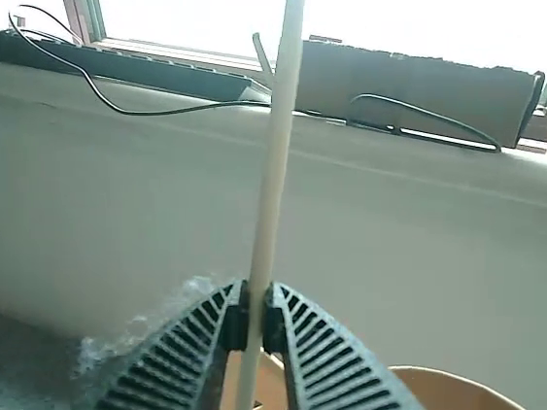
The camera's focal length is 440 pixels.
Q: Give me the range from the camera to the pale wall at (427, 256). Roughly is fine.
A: ~14 in.
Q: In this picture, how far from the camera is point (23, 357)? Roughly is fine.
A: ~17 in.
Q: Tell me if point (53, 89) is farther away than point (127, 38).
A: No.
